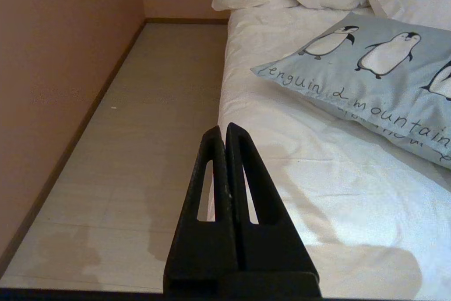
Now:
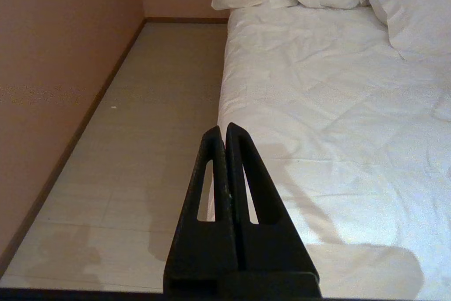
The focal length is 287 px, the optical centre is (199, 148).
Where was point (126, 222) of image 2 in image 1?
[126, 222]
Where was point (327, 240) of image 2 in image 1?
[327, 240]
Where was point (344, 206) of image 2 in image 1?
[344, 206]
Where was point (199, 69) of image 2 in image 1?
[199, 70]
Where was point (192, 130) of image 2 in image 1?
[192, 130]
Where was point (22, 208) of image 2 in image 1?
[21, 207]
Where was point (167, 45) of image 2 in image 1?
[167, 46]
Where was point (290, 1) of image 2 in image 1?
[290, 2]
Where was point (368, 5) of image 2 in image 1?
[368, 6]
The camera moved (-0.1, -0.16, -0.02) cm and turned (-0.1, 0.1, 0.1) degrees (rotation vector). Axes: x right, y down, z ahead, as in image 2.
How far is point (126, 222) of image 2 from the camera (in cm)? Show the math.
Match in image 1: (126, 222)
Lens distortion: small
Without the rotation = (126, 222) rotated by (0.1, -0.1, -0.1) degrees = (126, 222)
Parallax in x = 126 - 126 = 0 px, too small to triangulate
Depth: about 106.5 cm
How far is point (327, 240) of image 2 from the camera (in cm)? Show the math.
Match in image 1: (327, 240)
Lens distortion: small
Without the rotation = (327, 240) rotated by (0.1, -0.1, -0.1) degrees = (326, 239)
Parallax in x = 326 - 327 = -1 px, too small to triangulate
Depth: about 44.2 cm
